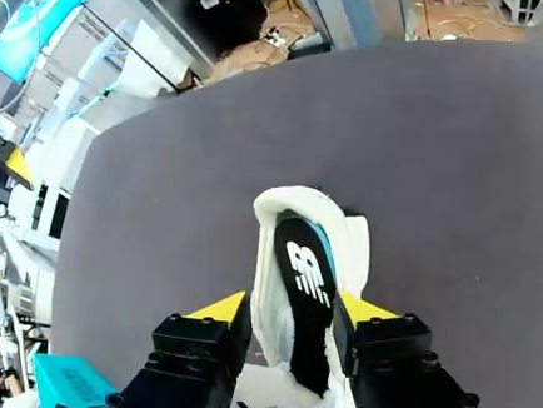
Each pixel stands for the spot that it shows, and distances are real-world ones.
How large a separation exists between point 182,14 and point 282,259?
1.868 m

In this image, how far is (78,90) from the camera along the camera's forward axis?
1415 mm

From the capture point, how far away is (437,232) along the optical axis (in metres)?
0.230

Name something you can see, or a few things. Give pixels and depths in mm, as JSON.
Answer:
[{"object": "insole", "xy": [300, 277], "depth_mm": 213}]

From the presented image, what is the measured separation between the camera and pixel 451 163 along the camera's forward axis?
0.797ft

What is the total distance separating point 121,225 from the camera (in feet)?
1.590

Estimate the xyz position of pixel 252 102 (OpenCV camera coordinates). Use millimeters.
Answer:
(-34, -170, 420)

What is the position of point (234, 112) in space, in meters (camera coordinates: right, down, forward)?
(-0.065, -0.156, 0.431)

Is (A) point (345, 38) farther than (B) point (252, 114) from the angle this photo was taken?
Yes

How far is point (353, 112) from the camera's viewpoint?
323 mm

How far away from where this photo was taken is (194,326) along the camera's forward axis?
0.088 m

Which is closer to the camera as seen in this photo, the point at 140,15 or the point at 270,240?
the point at 270,240

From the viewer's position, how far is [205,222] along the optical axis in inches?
14.78

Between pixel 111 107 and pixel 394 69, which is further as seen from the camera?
pixel 111 107

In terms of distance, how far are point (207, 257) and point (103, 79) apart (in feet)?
10.641

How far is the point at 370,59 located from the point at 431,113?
137mm

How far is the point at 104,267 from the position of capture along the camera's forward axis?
18.78 inches

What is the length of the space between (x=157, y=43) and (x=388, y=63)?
1.804m
